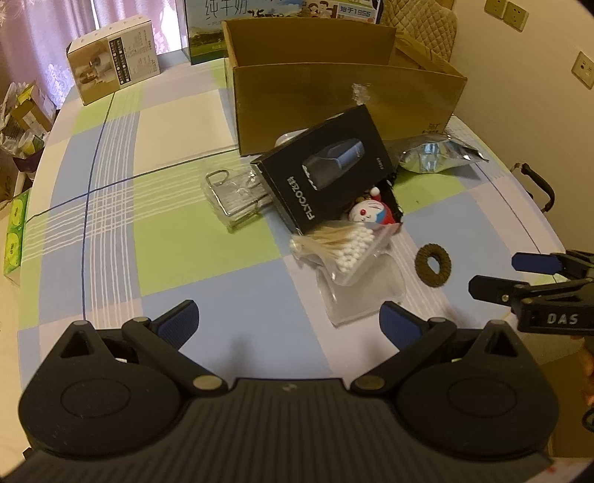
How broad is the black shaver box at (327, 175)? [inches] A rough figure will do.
3

